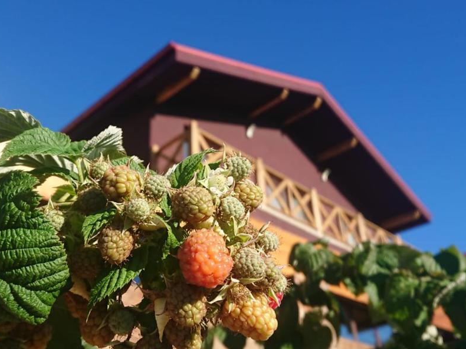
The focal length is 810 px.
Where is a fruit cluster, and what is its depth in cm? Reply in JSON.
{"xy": [186, 264], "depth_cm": 28.4}
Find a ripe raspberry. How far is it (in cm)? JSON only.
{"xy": [204, 259], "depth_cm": 28.3}
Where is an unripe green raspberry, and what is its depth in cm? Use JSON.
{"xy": [186, 304], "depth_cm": 28.8}
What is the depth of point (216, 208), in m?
0.294
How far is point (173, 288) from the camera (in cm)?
29.0
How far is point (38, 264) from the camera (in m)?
0.292
